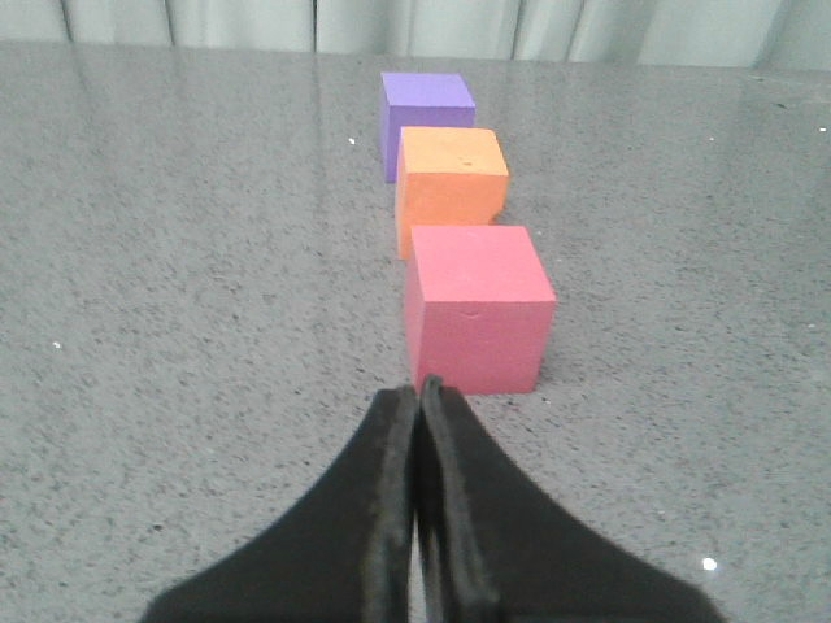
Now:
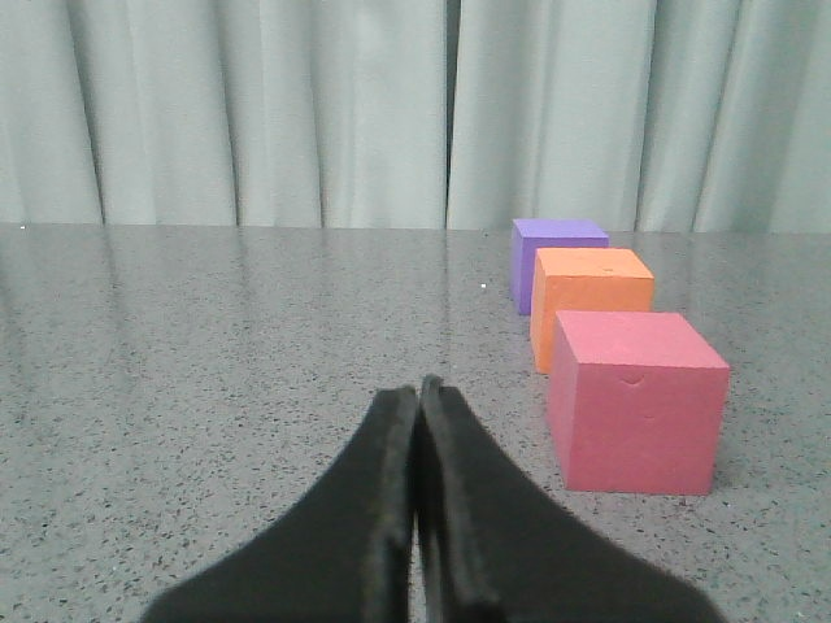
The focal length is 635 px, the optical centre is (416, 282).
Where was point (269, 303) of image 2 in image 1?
[116, 167]
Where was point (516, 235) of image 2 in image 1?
[383, 96]
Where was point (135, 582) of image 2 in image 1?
[9, 530]
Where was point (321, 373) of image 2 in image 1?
[180, 267]
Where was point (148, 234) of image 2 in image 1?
out of view
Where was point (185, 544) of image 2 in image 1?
[53, 486]
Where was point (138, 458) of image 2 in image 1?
out of view
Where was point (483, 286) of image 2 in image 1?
[352, 141]
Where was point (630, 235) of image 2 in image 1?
[505, 66]
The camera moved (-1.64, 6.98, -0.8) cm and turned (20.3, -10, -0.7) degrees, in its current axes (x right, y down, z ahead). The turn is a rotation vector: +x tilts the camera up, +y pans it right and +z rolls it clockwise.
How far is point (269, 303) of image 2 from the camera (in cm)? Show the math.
Same point in image 1: (116, 167)
Lens distortion: small
With the camera's turn undone = (116, 167) rotated by (-20.3, 10, 0.7) degrees = (244, 392)
Shift in y = 392 - 303 = 89 px
Pixels from centre = 392 - 282 = 110 px
Depth = (focal length · move down - pixels from centre · move ahead) / shift = (635 · 6.98 - 110 · (-0.8)) / 89 = (4432.3 - (-88)) / 89 = 4520.3 / 89 = 50.8 cm
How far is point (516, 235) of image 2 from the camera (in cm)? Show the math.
Same point in image 1: (383, 96)
Lens distortion: small
With the camera's turn undone = (383, 96) rotated by (-20.3, 10, 0.7) degrees = (495, 327)
Shift in y = 327 - 235 = 92 px
Pixels from centre = 327 - 282 = 45 px
Depth = (focal length · move down - pixels from centre · move ahead) / shift = (635 · 6.98 - 45 · (-0.8)) / 92 = (4432.3 - (-36)) / 92 = 4468.3 / 92 = 48.6 cm
